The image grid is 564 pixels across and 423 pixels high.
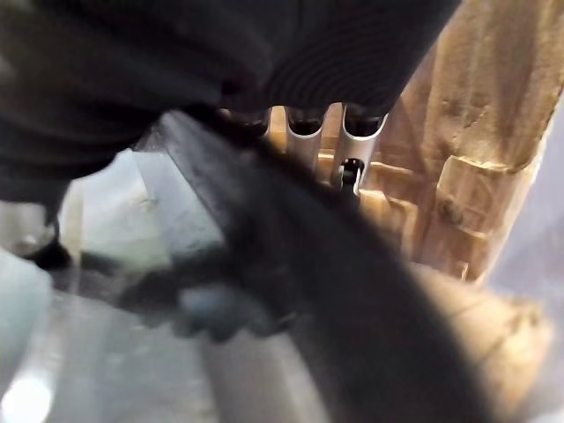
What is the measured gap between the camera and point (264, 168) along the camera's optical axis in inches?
4.88

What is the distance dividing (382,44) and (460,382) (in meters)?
0.14

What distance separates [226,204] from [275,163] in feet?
0.13

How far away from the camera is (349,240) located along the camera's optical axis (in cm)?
14.0

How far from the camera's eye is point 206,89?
0.07 meters

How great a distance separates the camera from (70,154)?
0.09 m

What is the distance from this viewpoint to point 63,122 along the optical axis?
0.239 feet

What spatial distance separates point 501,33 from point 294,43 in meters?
0.18

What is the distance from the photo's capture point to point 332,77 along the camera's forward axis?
0.241 ft

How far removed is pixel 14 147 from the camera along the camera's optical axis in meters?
0.07

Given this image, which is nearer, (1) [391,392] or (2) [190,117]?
(2) [190,117]

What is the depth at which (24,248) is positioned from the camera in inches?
5.76

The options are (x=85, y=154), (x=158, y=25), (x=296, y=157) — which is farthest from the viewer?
(x=296, y=157)

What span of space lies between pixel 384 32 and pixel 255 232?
0.11 m

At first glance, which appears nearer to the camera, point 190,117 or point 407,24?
point 407,24

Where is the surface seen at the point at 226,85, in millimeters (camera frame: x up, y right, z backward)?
(36, -11, -72)

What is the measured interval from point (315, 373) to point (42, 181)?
0.15 metres

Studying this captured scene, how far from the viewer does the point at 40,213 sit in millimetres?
121

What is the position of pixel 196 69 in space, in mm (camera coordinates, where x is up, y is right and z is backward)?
(36, -17, -65)

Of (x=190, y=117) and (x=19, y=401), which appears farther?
(x=19, y=401)

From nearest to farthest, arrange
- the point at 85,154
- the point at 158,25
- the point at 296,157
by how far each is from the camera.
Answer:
the point at 158,25 → the point at 85,154 → the point at 296,157

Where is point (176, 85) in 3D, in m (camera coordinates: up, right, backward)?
(0.034, -0.022, -0.068)

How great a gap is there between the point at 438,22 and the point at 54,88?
0.09 meters
